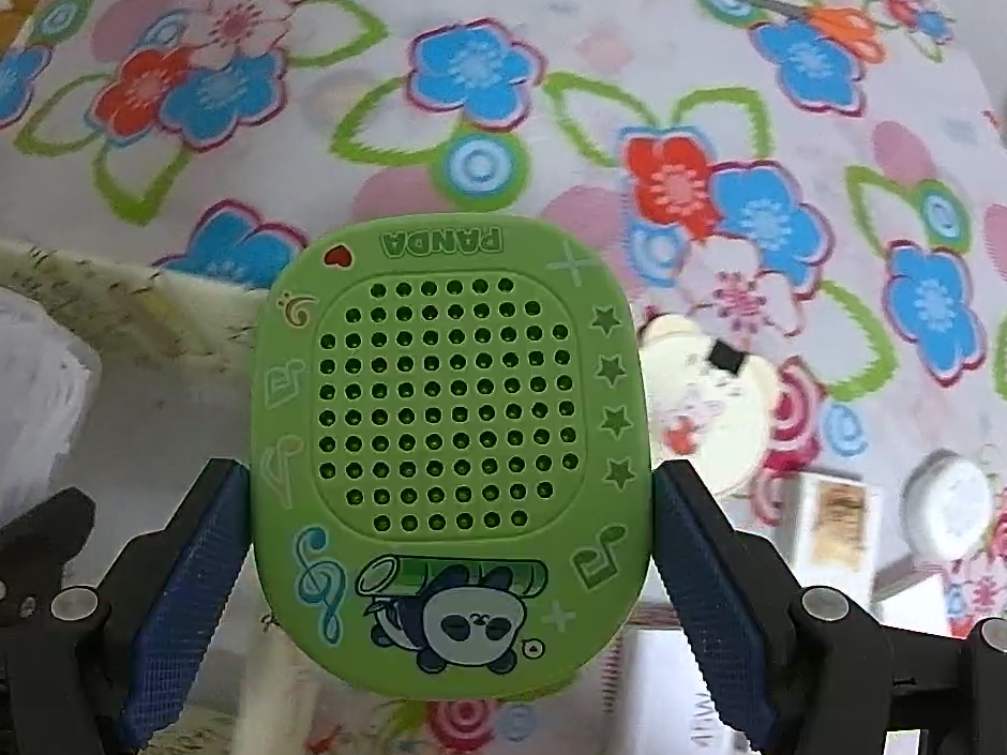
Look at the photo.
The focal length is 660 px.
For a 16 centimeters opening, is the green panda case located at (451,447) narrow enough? yes
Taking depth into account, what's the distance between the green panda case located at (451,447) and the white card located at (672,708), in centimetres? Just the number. 17.1
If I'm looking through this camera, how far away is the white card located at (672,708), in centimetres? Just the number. 19.8
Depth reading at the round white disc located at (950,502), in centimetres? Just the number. 23.1
